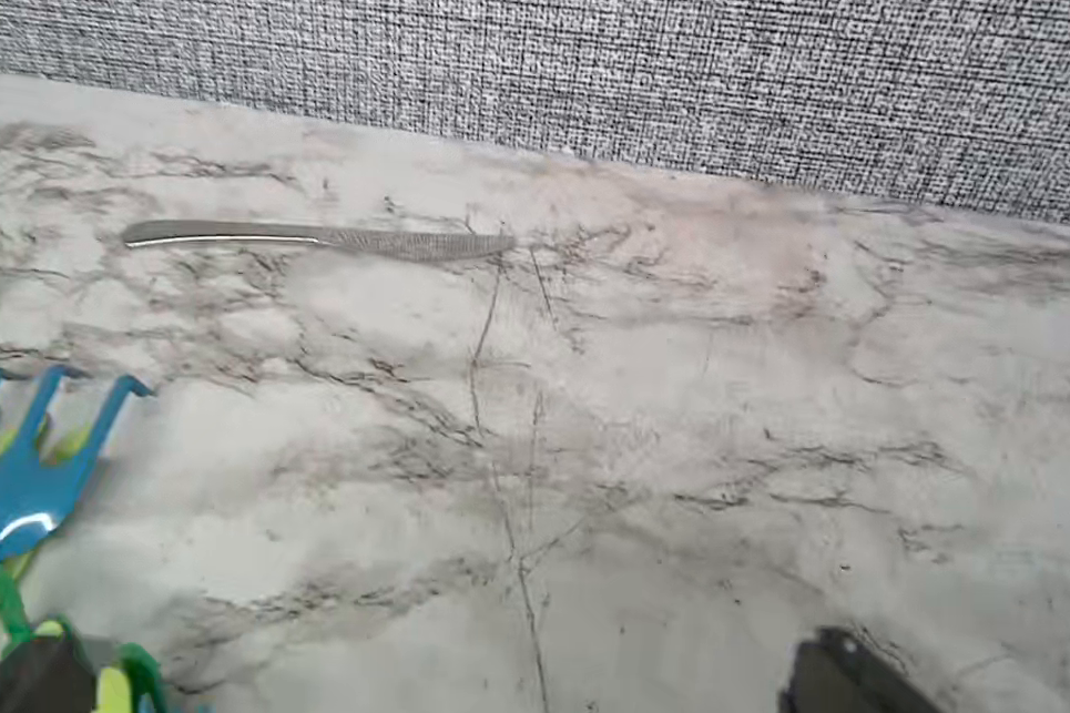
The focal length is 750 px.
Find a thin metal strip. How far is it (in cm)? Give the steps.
Pixel: (324, 236)
Edge pixels: (123, 231), (507, 250)
Span in pixels = sqrt((507 - 123)**2 + (250 - 231)**2) = 384 px
True span ~ 23.0 cm
Depth = focal length * true span / span in pixels = 750 * 23.0 / 384 = 44.9 cm
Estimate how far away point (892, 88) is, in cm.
44.5
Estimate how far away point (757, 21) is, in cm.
44.5
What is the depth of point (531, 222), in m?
0.451
